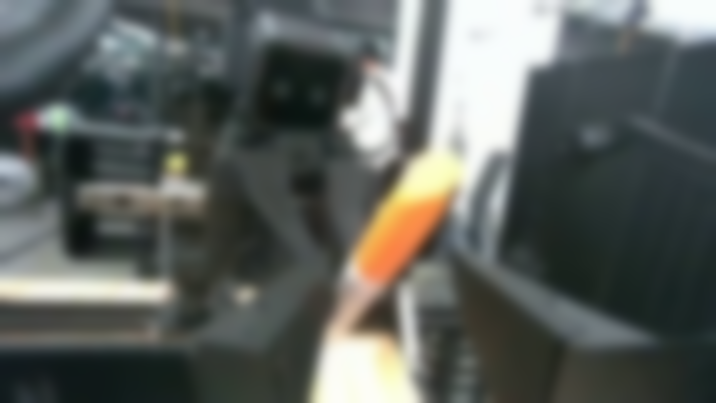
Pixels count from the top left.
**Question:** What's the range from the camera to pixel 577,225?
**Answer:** approx. 87.5 in

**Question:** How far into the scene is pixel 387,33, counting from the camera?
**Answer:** approx. 173.0 in

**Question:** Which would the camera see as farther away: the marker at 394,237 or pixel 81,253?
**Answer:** pixel 81,253

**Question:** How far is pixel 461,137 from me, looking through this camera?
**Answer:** approx. 187.0 in

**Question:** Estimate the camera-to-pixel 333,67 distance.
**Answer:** approx. 6.9 in

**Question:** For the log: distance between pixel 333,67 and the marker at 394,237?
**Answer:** approx. 4.4 in

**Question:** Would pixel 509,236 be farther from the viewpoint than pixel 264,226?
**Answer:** yes

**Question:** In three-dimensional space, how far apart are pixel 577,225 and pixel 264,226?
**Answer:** approx. 98.3 in

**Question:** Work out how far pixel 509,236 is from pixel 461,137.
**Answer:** approx. 94.8 in

